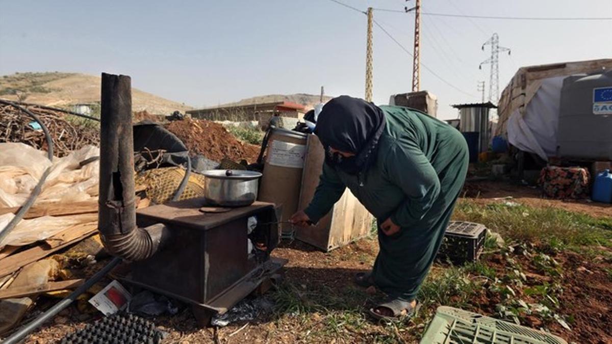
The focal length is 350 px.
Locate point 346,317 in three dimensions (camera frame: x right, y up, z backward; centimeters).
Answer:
(26, -95, -226)

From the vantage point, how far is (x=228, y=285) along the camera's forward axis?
88.4 inches

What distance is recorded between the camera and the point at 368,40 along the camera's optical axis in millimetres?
22969

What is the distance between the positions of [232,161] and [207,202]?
1.78 meters

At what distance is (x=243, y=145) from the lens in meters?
6.47

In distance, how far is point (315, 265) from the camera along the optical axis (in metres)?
3.12

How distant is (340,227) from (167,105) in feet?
128

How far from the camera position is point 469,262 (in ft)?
10.2

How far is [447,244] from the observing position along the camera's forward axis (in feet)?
10.6

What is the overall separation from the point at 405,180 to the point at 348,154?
363 mm

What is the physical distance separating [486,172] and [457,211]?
6154mm

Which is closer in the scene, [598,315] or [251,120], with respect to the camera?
[598,315]

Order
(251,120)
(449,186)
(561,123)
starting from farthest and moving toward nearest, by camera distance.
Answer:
(251,120)
(561,123)
(449,186)

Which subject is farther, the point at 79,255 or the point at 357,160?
the point at 79,255

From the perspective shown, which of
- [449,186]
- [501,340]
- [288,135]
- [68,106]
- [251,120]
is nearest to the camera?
[501,340]

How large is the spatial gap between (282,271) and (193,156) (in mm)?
2585

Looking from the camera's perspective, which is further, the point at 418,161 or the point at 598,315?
the point at 598,315

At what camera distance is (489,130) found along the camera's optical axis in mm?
14672

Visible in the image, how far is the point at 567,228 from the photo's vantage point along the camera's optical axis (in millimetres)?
3971

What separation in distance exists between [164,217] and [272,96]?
2009 inches

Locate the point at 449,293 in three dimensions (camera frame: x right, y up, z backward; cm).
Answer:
(105, -90, -257)

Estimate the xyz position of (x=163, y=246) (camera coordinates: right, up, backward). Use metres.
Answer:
(-0.83, -0.44, -2.04)

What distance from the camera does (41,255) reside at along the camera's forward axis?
7.86ft
